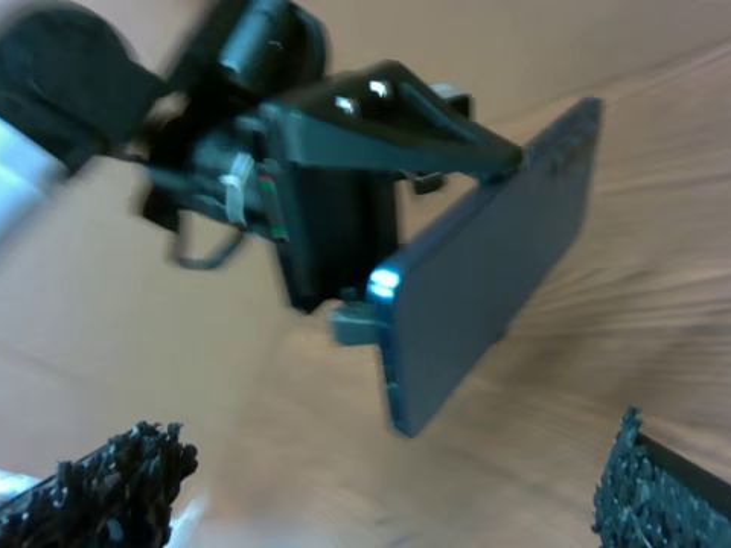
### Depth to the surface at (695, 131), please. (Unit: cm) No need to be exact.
The surface at (695, 131) sits about 43 cm away.

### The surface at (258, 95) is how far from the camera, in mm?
It's about 263 mm away.

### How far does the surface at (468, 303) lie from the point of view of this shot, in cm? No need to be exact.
17 cm.

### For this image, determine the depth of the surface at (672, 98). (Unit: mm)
It's roughly 472 mm from the lens.

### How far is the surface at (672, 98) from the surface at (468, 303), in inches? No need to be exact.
Roughly 18 in in a straight line.

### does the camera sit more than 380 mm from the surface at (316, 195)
no

